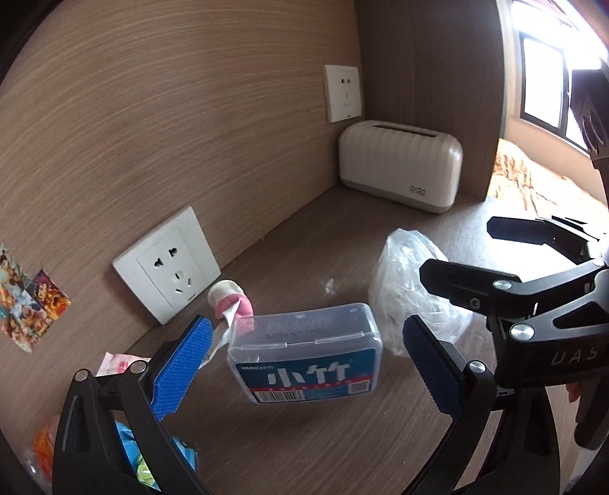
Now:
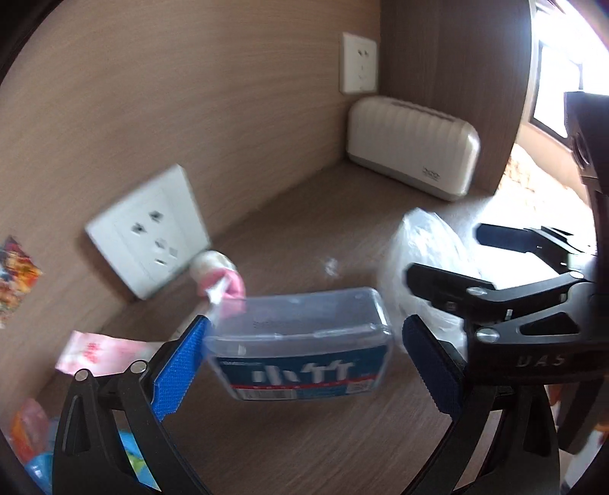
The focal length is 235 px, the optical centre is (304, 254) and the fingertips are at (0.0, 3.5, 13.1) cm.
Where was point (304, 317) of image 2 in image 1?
[307, 329]
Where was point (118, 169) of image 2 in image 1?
[136, 212]
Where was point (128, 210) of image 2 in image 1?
[148, 247]
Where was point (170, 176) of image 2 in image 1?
[183, 217]
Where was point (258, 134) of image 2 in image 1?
[256, 171]
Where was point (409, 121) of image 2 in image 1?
[393, 142]
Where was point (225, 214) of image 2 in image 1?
[234, 246]
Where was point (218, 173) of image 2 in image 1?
[224, 209]
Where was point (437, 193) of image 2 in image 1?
[425, 207]
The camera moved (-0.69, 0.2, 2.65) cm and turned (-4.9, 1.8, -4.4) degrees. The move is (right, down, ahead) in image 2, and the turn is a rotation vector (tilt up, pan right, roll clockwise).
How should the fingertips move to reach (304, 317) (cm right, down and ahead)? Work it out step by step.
Match in image 1: (307, 329)
Lens distortion: too large to triangulate
Depth ≈ 9.8 cm
Right of the camera = (x - centre x) · depth / focal length = (304 - 304) · 9.8 / 235 = 0.0 cm
Down from the camera = (y - centre y) · depth / focal length = (317 - 254) · 9.8 / 235 = 2.6 cm
Offset = (right, down, depth) - fingertips = (0.0, 2.6, 9.8) - (0.0, 3.5, 13.1) = (0.0, -0.9, -3.3) cm
If I closed now, would that point be between the fingertips? maybe
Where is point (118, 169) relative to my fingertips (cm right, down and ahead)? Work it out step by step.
Match in image 1: (136, 212)
Lens distortion: too large to triangulate
Depth ≈ 11.2 cm
Right of the camera ≈ -12.5 cm
Down from the camera ≈ -5.7 cm
Offset = (right, down, depth) - fingertips = (-12.5, -5.7, 11.2) - (0.0, 3.5, 13.1) = (-12.5, -9.2, -1.9) cm
If I closed now, would that point be between the fingertips? no
